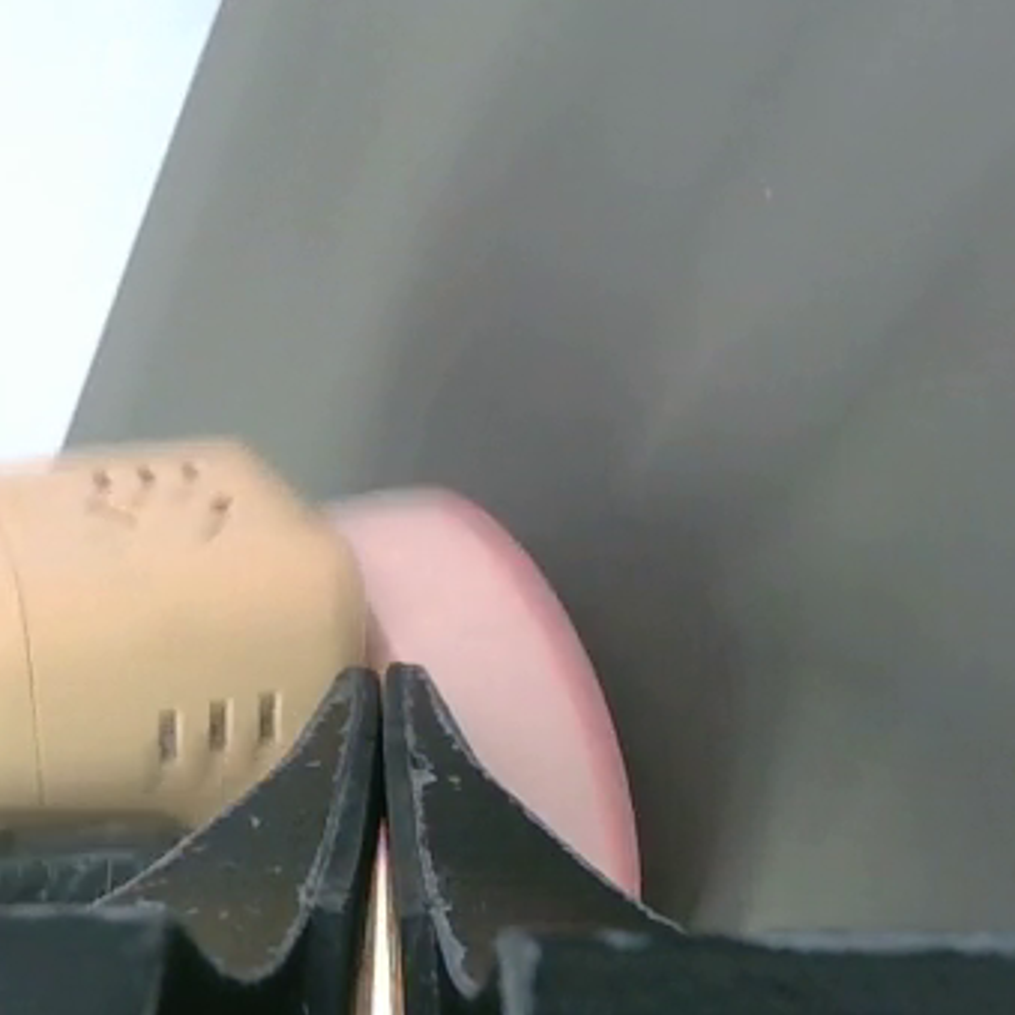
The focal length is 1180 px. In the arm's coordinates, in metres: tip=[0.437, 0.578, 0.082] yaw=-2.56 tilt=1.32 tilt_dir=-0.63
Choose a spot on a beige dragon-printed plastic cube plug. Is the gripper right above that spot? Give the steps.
Beige dragon-printed plastic cube plug: at (109, 630)
Spot straight below the gripper: (693, 718)
Error right in the picture ≈ -0.012 m
Error up in the picture ≈ 0.005 m
Picture right, in the arm's axes = (cos(yaw), sin(yaw)) = (cos(-2.56), sin(-2.56)) = (-0.836, -0.549)
Picture up, in the arm's axes = (-sin(yaw), cos(yaw)) = (0.549, -0.836)
Move = error right × picture right + error up × picture up = -0.012 × (-0.836, -0.549) + 0.005 × (0.549, -0.836) = (0.013, 0.002) m
Target = tip + move = (0.437, 0.578) + (0.013, 0.002) = (0.450, 0.580) m
Distance to move = √(0.013² + 0.002²) = 0.013 m
Lined up (within 0.02 m)? 0.013 < 0.02, so yes
